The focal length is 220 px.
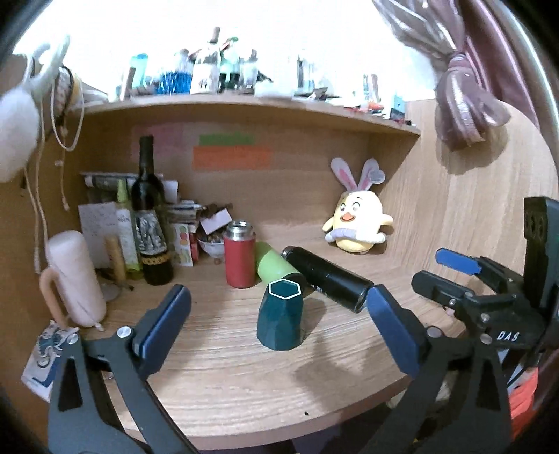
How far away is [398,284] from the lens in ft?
1.44

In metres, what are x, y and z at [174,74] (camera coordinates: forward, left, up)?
(0.275, 0.186, 0.268)

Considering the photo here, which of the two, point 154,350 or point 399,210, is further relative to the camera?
point 399,210

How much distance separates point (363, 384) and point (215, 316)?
255mm

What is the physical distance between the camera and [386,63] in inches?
19.90

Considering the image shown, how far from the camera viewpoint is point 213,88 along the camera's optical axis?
0.31 metres

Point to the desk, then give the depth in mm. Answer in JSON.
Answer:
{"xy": [244, 376], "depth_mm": 222}

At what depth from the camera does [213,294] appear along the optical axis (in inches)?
15.16

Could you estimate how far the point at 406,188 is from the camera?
0.49m

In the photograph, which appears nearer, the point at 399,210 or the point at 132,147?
the point at 132,147

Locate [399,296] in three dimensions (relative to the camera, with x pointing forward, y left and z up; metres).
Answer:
(0.393, -0.260, -0.152)

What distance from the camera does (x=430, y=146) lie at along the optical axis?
39.2 cm

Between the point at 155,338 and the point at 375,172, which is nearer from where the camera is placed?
the point at 155,338

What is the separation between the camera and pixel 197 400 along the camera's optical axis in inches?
6.95

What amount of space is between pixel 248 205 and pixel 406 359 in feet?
1.82

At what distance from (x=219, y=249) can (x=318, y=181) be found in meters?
0.35

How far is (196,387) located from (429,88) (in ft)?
2.60

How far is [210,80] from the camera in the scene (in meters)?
0.30

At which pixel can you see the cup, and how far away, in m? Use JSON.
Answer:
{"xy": [280, 315], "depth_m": 0.258}
